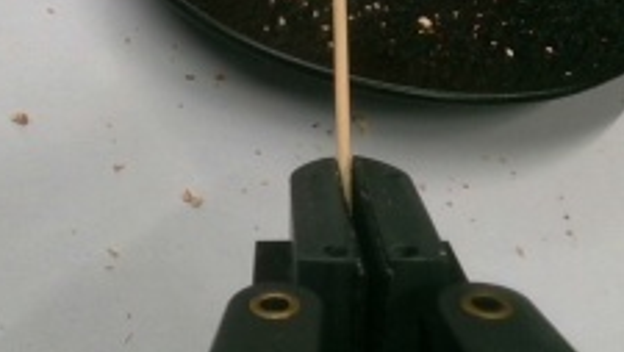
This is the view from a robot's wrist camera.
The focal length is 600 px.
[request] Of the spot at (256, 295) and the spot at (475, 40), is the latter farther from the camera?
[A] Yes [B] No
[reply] A
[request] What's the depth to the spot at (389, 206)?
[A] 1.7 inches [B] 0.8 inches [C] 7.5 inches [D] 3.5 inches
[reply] D
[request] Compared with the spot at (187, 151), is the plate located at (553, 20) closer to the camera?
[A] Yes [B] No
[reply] B
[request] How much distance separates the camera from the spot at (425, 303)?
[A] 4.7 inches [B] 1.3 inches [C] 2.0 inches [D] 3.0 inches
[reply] D
